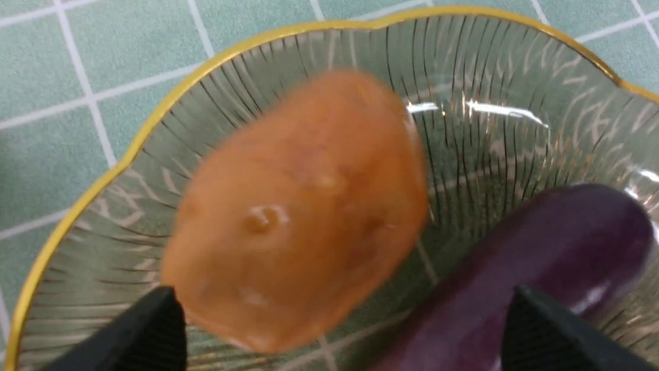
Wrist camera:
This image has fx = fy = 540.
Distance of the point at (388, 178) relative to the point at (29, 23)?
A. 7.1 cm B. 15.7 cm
B.
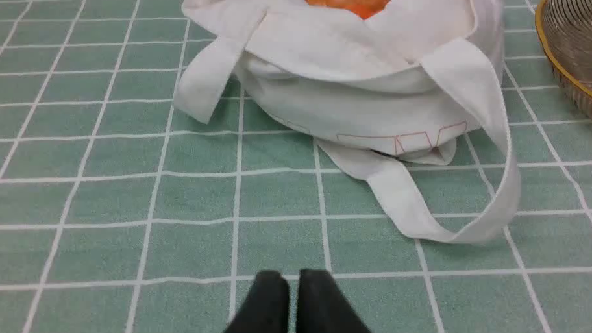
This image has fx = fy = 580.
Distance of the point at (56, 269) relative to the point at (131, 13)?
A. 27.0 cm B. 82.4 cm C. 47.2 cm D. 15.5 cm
A.
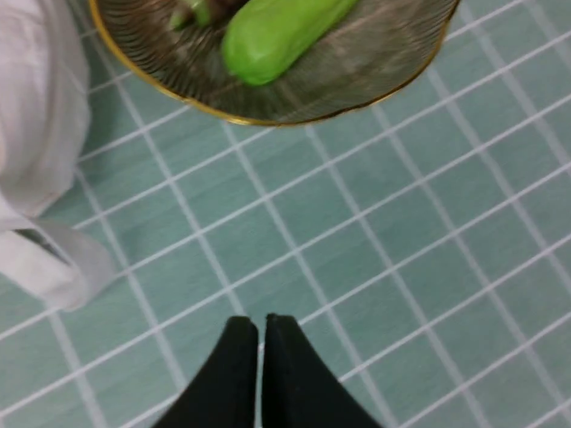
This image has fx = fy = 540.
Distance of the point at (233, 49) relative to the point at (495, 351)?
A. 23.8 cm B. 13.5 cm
A.
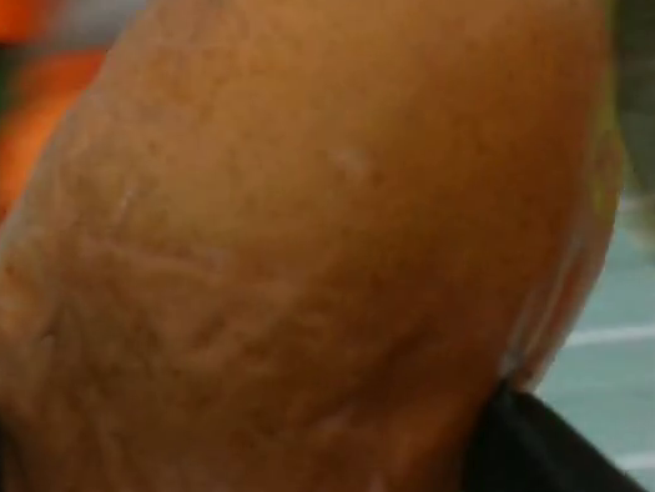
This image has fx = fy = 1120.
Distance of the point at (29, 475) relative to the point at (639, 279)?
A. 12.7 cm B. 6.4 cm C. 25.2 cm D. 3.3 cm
C.
